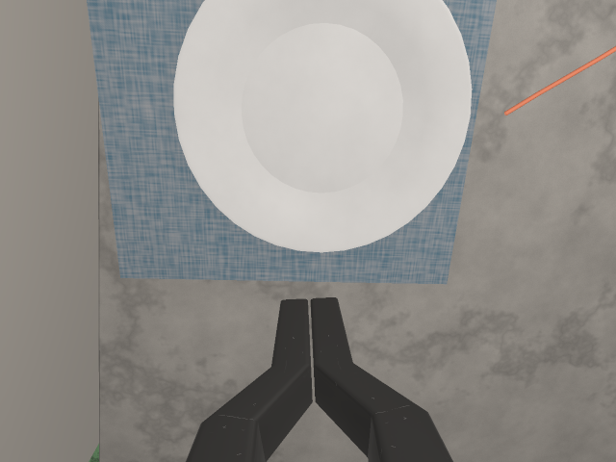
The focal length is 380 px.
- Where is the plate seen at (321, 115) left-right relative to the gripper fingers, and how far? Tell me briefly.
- 1.9 cm right, roughly.
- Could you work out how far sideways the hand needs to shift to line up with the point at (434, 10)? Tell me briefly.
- I'd say 10.8 cm right.
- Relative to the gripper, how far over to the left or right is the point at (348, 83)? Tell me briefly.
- Probably 4.3 cm right.
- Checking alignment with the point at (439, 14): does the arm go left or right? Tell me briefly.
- The point at (439, 14)? right.
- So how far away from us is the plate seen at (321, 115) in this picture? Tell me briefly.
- Close to 34.7 cm.
